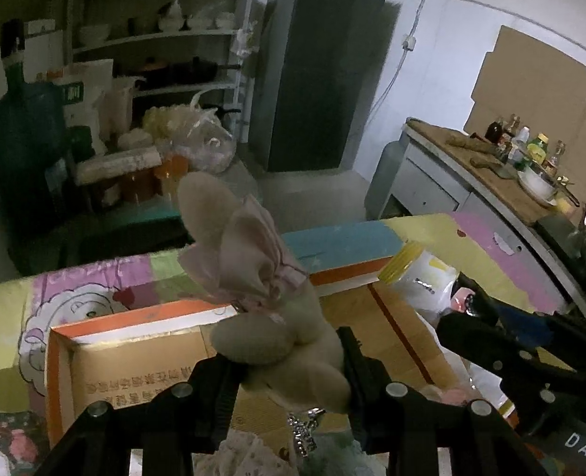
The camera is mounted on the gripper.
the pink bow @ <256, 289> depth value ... 8.8 cm.
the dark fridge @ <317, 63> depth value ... 148.8 cm.
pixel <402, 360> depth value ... 19.9 cm.
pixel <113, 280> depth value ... 21.0 cm.
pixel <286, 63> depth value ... 141.3 cm.
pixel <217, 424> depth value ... 6.6 cm.
